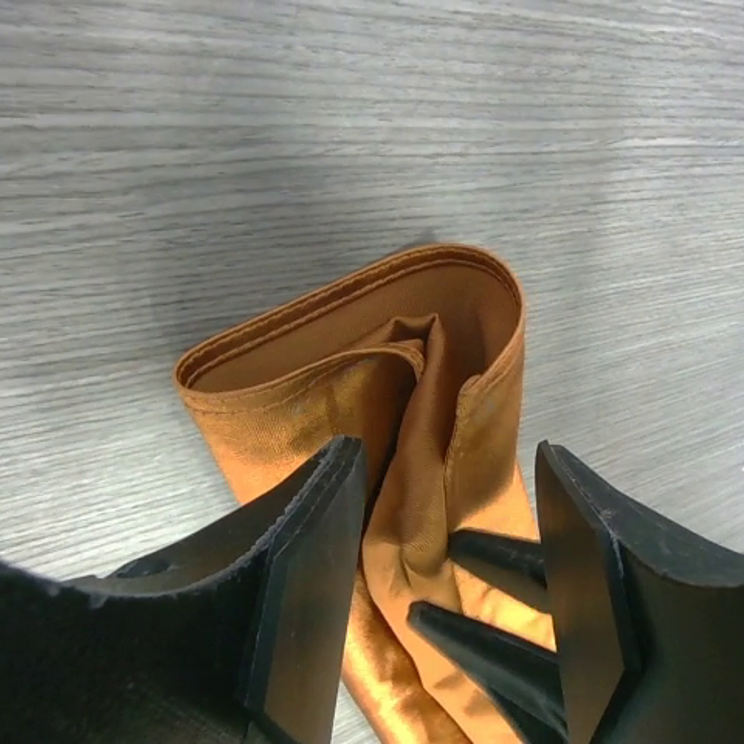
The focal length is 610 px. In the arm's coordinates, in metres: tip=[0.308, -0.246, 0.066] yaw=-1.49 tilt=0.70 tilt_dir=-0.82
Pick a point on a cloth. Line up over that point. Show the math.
Cloth: at (400, 357)
Spot straight below the gripper: (385, 395)
Gap right in the picture ≈ 0.005 m
Gap up in the picture ≈ 0.011 m
Picture right, in the arm's axes = (cos(yaw), sin(yaw)) = (cos(-1.49), sin(-1.49)) = (0.081, -0.997)
Picture up, in the arm's axes = (-sin(yaw), cos(yaw)) = (0.997, 0.081)
Move = gap right * picture right + gap up * picture up = 0.005 * (0.081, -0.997) + 0.011 * (0.997, 0.081) = (0.011, -0.004) m
New position = tip + move = (0.308, -0.246) + (0.011, -0.004) = (0.319, -0.250) m
Distance to move = sqrt(0.011^2 + (-0.004)^2) = 0.012 m
Already lined up (within 0.02 m)? 0.012 < 0.02, so yes
